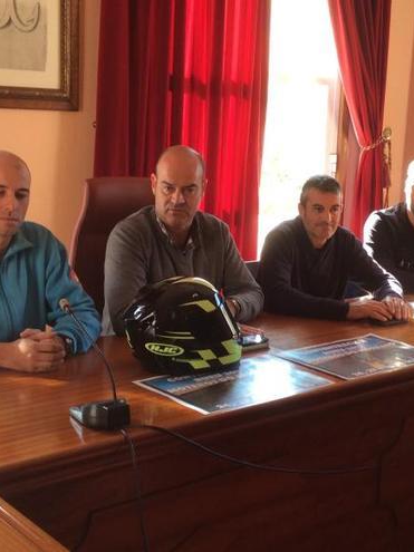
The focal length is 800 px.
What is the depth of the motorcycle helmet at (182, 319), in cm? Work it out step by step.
Opposite edges: (122, 327), (238, 327)
Actual size across the line of sight ≈ 24.9 cm
Size in the image = 238 − 122 = 116 px
Distance = focal length × actual size / size in the image = 800 × 24.9 / 116 = 171.7 cm
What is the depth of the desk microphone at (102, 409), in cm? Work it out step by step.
Opposite edges: (60, 299), (123, 431)
Actual size across the line of sight ≈ 25.2 cm
Size in the image = √((123 − 60)² + (431 − 299)²) = 146 px
Distance = focal length × actual size / size in the image = 800 × 25.2 / 146 = 138.1 cm
